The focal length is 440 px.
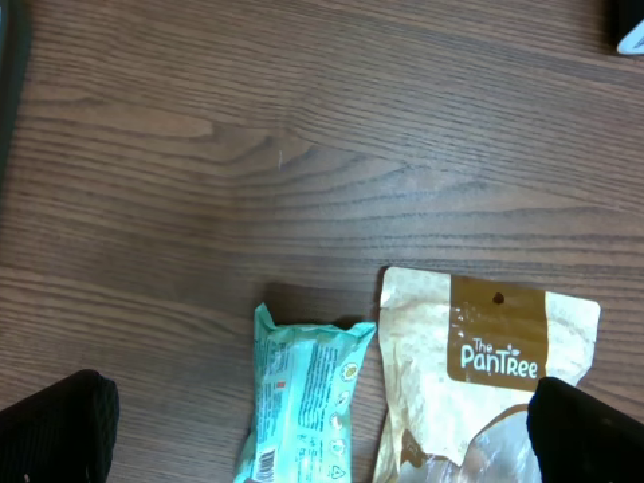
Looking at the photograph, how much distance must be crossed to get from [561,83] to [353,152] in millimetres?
148

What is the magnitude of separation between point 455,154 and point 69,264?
10.61 inches

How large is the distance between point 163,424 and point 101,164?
7.15 inches

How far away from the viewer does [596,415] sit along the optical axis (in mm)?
75

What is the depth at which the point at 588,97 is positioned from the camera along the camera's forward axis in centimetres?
29.3

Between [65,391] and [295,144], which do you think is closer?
[65,391]

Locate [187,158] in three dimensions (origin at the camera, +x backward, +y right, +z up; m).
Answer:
(-0.288, -0.089, 0.055)

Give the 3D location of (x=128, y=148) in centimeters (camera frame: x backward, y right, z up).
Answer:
(-28.6, -12.8, 6.2)

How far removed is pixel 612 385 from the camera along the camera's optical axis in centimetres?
30.6

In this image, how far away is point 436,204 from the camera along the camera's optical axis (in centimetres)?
29.5

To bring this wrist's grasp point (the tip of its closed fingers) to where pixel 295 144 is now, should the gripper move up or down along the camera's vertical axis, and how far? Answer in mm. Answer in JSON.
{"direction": "up", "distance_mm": 98}

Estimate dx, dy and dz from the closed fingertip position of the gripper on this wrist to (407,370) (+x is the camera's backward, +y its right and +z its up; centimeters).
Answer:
(-17.3, 5.4, -4.6)

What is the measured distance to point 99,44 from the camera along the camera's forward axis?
28.2cm

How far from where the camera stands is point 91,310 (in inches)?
11.50

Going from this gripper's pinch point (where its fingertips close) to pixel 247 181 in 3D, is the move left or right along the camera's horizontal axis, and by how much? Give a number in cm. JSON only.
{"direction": "left", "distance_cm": 4.8}

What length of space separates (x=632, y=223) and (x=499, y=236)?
94mm

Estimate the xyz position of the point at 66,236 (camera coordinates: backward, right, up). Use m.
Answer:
(-0.288, -0.171, 0.003)

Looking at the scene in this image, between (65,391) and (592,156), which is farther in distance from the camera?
(592,156)

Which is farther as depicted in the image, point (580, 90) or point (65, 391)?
point (580, 90)

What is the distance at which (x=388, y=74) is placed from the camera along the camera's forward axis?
28.9cm

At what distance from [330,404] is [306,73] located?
0.21 metres

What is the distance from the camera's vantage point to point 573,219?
0.976 ft

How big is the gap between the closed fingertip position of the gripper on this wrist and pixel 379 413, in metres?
0.23

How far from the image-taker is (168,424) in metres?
0.30

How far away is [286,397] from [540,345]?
0.545ft
